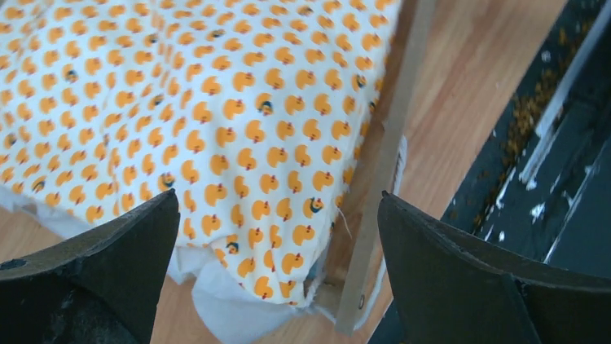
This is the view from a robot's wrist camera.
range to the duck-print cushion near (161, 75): 0.310 m.
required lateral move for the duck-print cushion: Left.
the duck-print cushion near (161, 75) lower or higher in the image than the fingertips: Higher.
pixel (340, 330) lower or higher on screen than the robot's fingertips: Lower.
